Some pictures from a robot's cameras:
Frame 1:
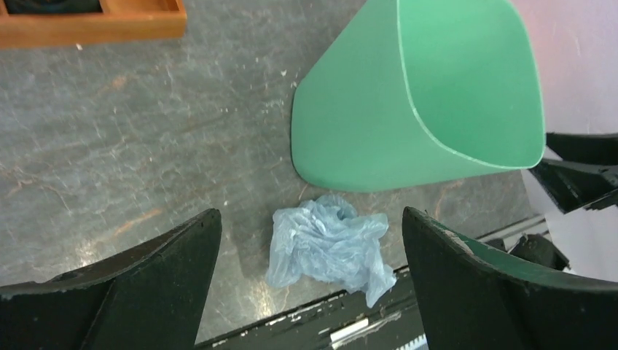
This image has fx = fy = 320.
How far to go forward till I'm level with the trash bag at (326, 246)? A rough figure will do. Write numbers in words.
Eighty-nine millimetres

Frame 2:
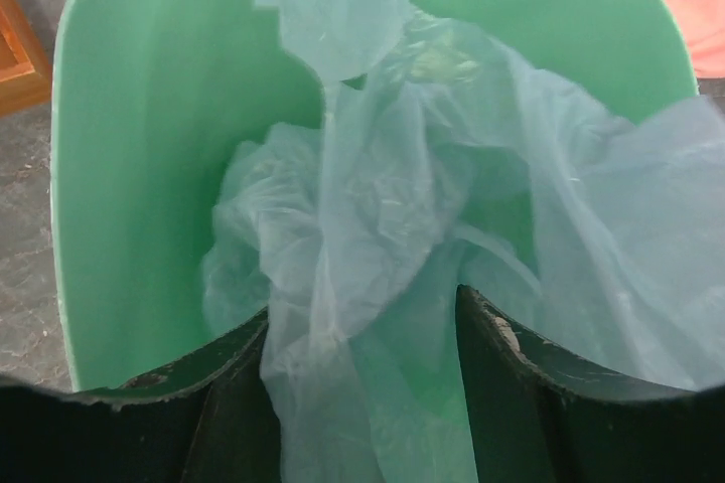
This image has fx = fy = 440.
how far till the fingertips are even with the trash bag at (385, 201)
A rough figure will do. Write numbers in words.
Eleven millimetres

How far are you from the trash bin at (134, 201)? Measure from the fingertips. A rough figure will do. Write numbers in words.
Eighty-three millimetres

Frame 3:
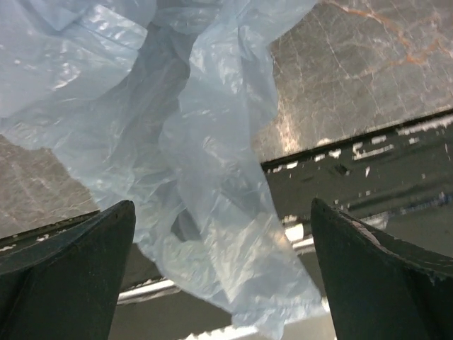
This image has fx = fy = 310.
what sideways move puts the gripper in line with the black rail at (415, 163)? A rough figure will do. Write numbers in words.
One hundred forty-six millimetres right

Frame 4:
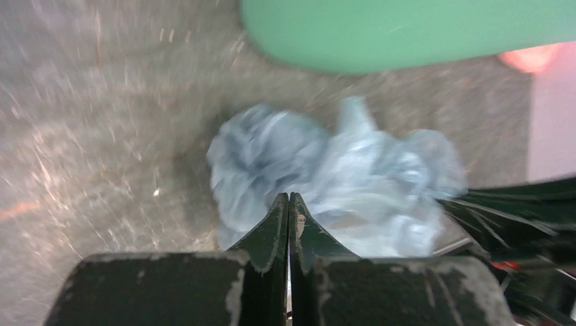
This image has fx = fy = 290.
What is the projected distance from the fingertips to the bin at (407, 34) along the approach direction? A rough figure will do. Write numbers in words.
Eighty-nine millimetres

